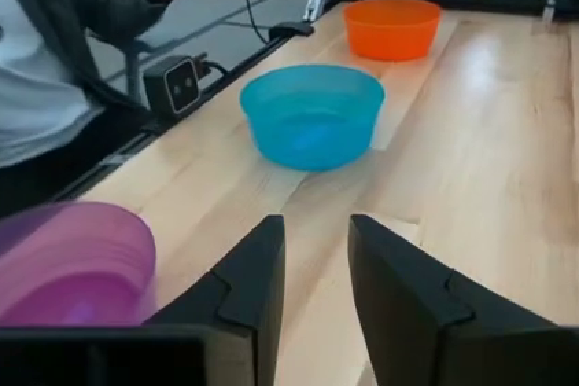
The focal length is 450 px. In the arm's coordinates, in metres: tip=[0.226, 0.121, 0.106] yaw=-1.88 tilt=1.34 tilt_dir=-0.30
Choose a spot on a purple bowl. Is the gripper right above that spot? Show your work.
Purple bowl: pixel (56, 268)
Where the gripper would land: below the image
Error right in the image ~ -0.153 m
Error up in the image ~ 0.104 m
Image right, in the arm's axes = (cos(yaw), sin(yaw)) = (cos(-1.88), sin(-1.88)) = (-0.304, -0.953)
Image up, in the arm's axes = (-sin(yaw), cos(yaw)) = (0.953, -0.304)
Move = error right * image right + error up * image up = -0.153 * (-0.304, -0.953) + 0.104 * (0.953, -0.304) = (0.146, 0.114) m
Target = tip + move = (0.226, 0.121) + (0.146, 0.114) = (0.372, 0.235) m
Distance to move = sqrt(0.146**2 + 0.114**2) = 0.185 m
Lined up (within 0.02 m)? 0.185 >= 0.02, so no
